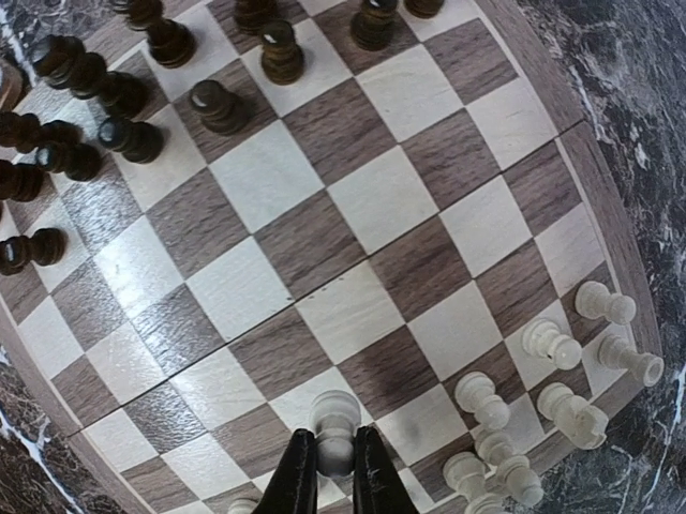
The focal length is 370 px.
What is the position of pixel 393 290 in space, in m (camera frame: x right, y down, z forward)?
(0.022, 0.012, 0.131)

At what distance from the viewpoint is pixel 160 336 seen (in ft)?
0.425

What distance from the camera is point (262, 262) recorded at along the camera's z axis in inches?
5.04

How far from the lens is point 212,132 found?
117mm

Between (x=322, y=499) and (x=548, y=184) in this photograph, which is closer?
(x=322, y=499)

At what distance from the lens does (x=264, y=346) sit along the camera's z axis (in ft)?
0.431

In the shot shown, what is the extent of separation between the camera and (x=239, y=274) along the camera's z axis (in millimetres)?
128

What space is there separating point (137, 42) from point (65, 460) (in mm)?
237

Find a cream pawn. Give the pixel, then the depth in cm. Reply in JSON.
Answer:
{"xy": [334, 427], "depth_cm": 8.9}

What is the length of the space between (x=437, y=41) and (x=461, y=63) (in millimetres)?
13

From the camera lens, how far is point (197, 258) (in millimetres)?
127

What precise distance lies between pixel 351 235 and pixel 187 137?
0.228ft

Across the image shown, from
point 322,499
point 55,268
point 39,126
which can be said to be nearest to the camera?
point 322,499

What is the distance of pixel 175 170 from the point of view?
123 mm

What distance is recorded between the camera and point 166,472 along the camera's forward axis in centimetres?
13.7

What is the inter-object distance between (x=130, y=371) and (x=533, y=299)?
167mm

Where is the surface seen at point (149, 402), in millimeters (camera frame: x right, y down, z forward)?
(-77, 60, 133)

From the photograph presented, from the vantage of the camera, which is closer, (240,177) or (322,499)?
(322,499)
